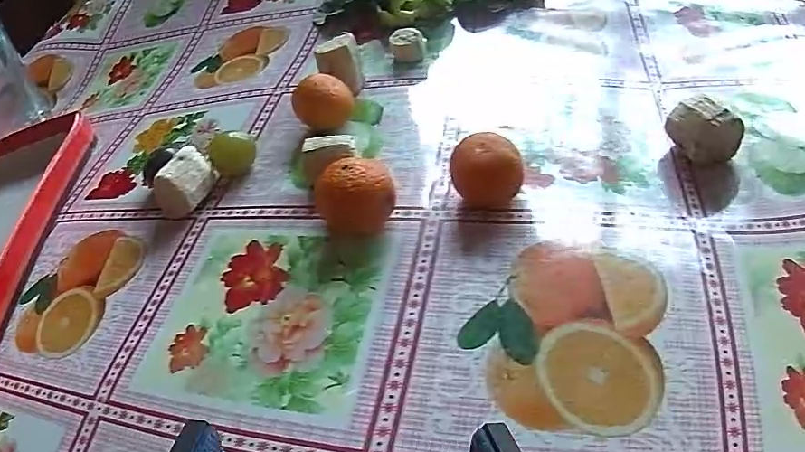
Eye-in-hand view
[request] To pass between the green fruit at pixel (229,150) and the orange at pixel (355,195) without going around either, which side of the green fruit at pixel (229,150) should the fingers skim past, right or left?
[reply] Right.
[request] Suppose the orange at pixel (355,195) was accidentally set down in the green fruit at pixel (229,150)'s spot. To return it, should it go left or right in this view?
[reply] Right.
